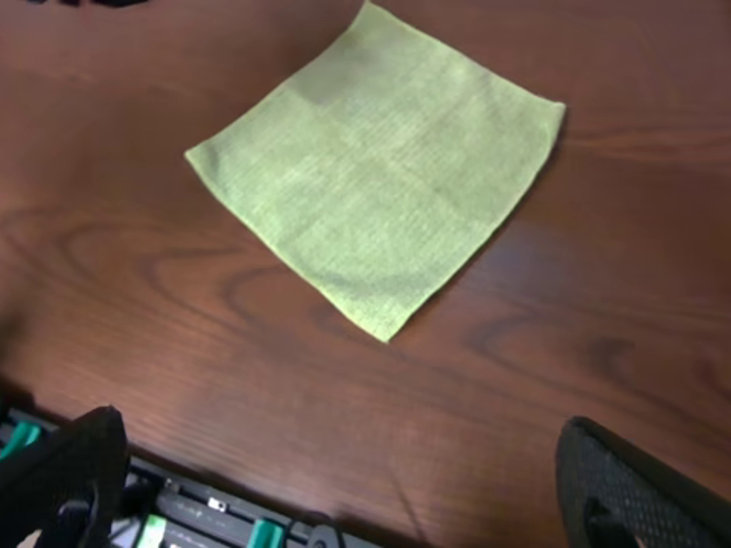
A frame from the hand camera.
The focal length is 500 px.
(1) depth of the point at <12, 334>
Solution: approximately 478 mm
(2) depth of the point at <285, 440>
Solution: approximately 407 mm
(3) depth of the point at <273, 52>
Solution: approximately 593 mm
